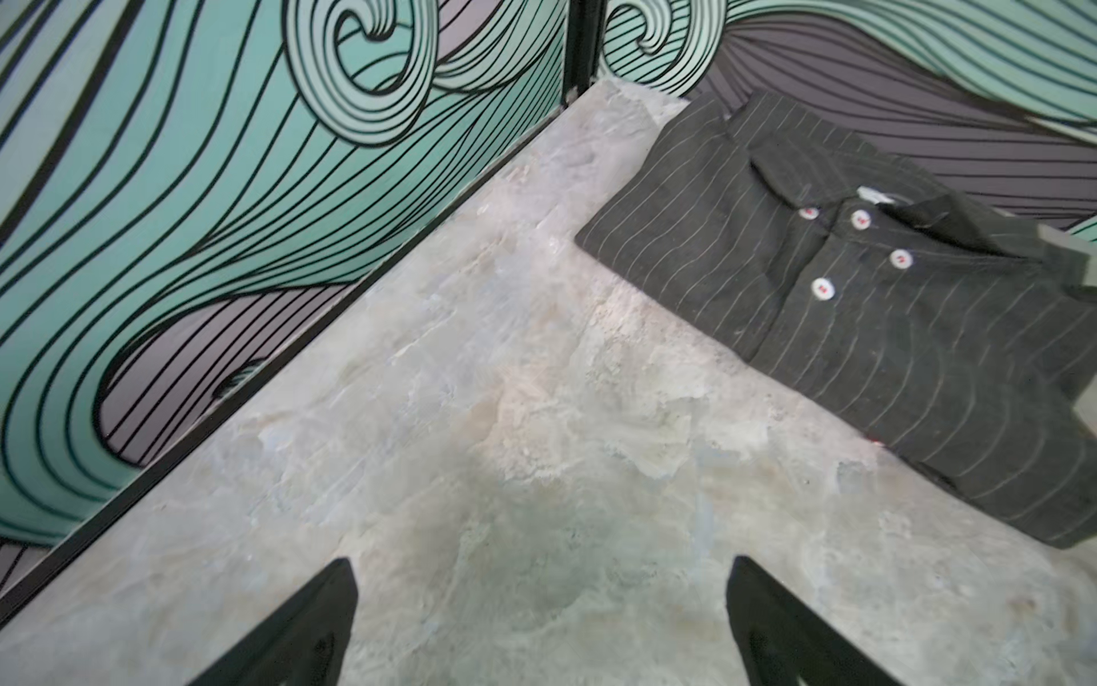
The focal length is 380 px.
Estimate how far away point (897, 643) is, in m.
0.154
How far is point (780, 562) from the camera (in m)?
0.167
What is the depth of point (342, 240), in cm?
27.2
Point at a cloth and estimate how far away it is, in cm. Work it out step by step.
Pixel: (912, 310)
Edges: (822, 406), (957, 193)
Size in pixels = √((957 - 822)² + (406 - 193)²) = 252 px
Actual size ≈ 14.2 cm
Distance = focal length · actual size / size in pixels = 380 · 14.2 / 252 = 21.4 cm
